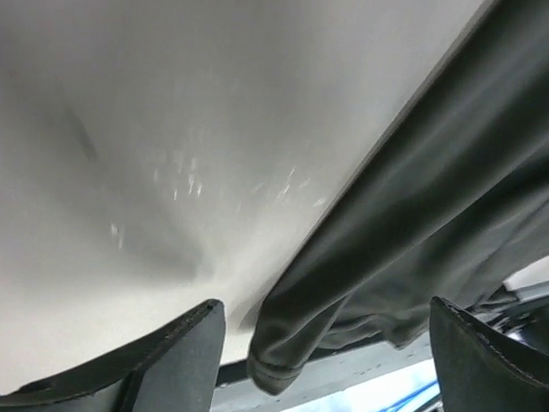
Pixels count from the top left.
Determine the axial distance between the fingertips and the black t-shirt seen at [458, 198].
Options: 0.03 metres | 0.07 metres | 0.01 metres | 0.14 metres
0.03 metres
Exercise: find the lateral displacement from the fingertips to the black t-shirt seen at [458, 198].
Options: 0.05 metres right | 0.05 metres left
0.05 metres right
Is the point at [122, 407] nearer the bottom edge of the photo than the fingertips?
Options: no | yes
yes
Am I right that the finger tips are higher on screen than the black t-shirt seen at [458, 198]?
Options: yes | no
no
